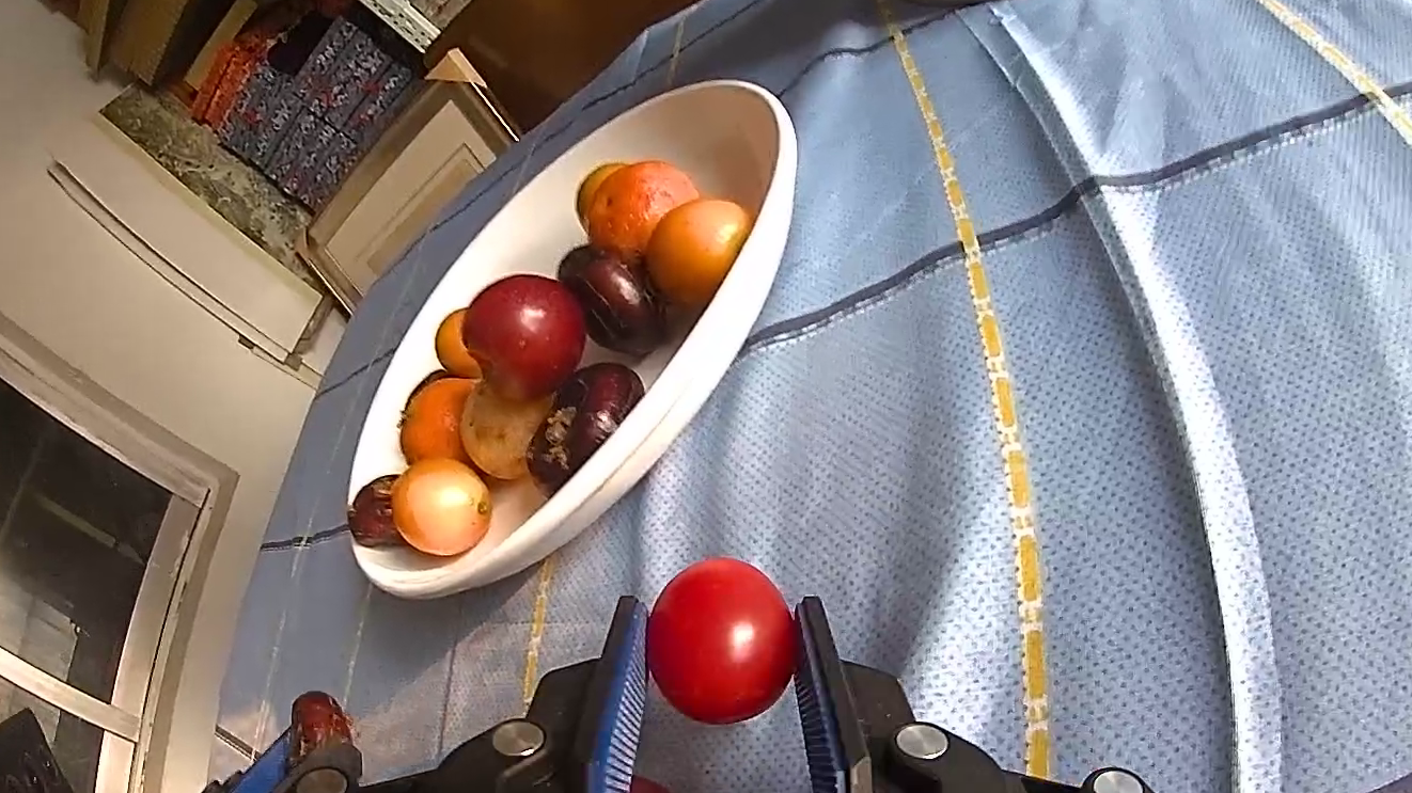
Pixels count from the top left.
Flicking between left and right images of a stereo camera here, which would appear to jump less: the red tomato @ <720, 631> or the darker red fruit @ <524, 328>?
The darker red fruit
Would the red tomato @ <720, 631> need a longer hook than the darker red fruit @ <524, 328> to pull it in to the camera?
No
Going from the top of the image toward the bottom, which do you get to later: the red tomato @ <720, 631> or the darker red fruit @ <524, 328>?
The red tomato
